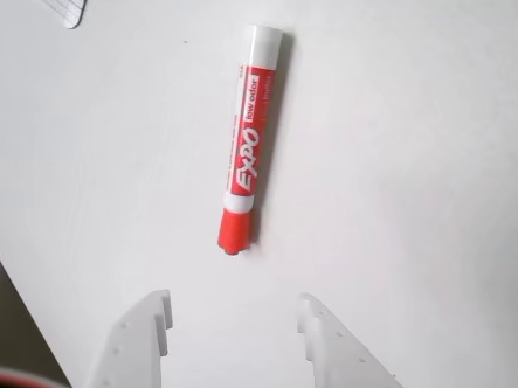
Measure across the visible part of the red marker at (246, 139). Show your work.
Real size: about 12.0 cm
Edge pixels: (229, 252), (264, 27)
Size in the image = sqrt((264 - 229)^2 + (252 - 27)^2) = 228 px
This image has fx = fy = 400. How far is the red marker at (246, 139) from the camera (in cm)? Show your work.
Distance = focal length * real size / size in the image = 400 * 12.0 / 228 = 21.1 cm
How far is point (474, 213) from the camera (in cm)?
19.7
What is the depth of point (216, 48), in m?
0.221
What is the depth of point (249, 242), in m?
0.256
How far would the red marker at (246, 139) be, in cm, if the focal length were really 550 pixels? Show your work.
Distance = focal length * real size / size in the image = 550 * 12.0 / 228 = 28.9 cm
